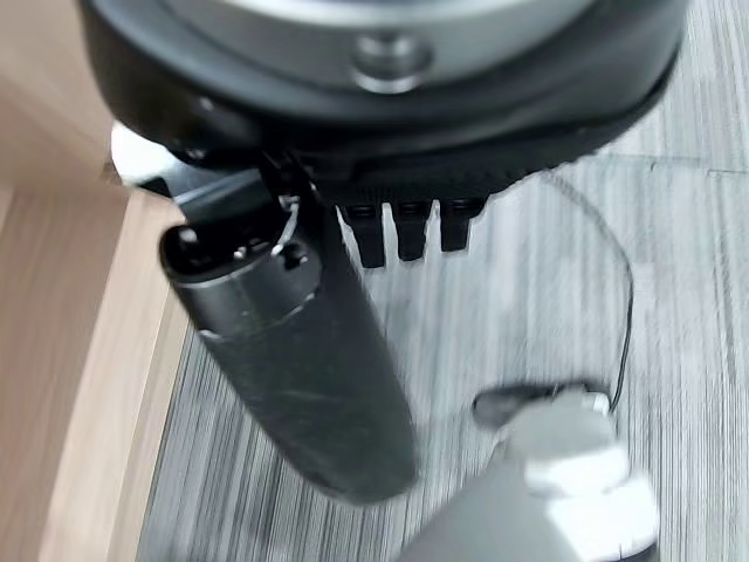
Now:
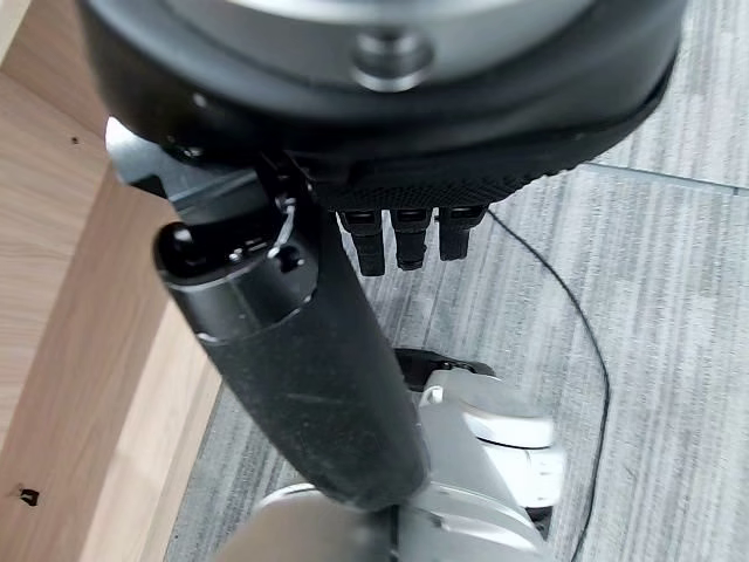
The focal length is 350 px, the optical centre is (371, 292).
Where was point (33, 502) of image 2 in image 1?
out of view
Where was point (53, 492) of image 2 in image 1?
out of view
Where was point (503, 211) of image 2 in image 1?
hidden
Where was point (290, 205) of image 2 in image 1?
on the gripper
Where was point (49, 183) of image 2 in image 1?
out of view
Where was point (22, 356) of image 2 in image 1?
out of view
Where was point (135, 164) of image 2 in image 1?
on the gripper
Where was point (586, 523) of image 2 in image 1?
hidden
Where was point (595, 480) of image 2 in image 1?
hidden
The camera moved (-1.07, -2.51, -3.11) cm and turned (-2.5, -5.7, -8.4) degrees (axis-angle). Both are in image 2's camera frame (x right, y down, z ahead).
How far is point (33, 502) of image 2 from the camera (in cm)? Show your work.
In image 1: out of view, so can't triangulate
Depth by eye ≈ 61.0 cm
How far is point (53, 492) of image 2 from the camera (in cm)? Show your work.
In image 1: out of view, so can't triangulate
Depth by eye ≈ 60.6 cm
